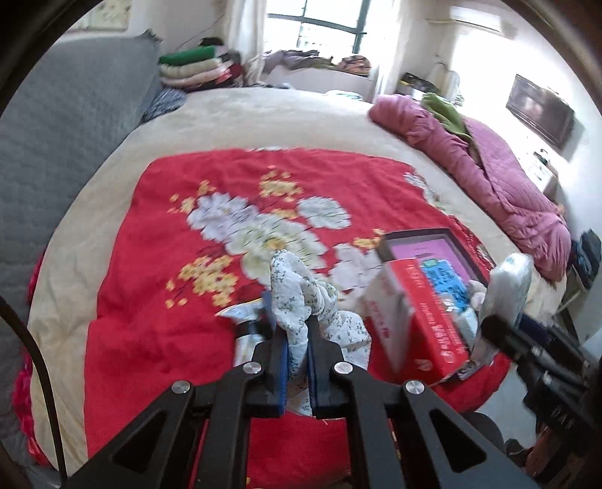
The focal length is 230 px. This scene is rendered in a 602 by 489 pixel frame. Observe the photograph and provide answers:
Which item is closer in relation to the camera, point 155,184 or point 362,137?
point 155,184

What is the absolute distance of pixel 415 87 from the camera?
7.061 feet

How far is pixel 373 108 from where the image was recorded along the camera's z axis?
1032mm

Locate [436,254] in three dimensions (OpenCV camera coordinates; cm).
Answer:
(30.9, -1.9, 45.5)

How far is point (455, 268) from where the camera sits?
0.442 m

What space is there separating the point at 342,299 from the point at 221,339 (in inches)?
7.48

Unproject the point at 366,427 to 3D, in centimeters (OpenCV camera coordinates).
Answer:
(1.9, 4.6, 5.1)

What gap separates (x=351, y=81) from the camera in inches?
89.81

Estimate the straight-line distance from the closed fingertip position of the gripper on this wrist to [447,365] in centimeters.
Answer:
22.1

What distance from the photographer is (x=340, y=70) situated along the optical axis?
7.014 feet

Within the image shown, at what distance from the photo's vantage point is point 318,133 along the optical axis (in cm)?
80.6

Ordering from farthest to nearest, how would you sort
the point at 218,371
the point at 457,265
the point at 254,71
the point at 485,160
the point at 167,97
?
the point at 254,71 → the point at 167,97 → the point at 485,160 → the point at 457,265 → the point at 218,371

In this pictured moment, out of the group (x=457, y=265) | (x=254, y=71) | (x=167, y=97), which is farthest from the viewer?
(x=254, y=71)

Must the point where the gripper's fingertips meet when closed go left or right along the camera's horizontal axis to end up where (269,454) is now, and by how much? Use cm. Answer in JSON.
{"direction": "left", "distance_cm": 3.4}

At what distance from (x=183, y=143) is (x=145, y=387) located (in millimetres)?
729

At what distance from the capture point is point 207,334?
0.291 m

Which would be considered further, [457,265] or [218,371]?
[457,265]

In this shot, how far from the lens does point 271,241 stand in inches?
16.29

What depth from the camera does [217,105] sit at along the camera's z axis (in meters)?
0.972

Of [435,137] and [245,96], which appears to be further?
[245,96]

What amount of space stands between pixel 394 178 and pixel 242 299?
563 millimetres

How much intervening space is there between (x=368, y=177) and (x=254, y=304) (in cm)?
49.5

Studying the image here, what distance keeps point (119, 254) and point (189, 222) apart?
0.158 m

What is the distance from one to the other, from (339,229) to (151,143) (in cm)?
73.9

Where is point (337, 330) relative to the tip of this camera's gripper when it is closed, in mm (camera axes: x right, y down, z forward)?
(25, 8, 11)

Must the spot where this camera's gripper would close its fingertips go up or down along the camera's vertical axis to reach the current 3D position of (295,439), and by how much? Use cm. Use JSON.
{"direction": "down", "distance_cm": 18.0}

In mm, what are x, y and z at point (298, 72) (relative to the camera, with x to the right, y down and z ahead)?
(-3, -2294, 2079)
